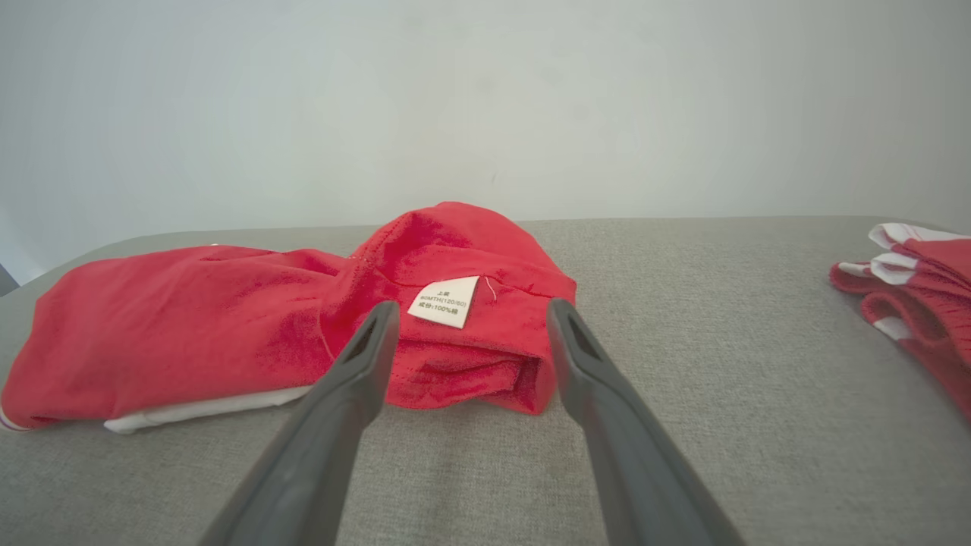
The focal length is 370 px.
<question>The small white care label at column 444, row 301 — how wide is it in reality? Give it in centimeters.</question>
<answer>2.5 cm</answer>
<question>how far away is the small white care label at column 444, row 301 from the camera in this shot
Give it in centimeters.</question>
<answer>17.3 cm</answer>
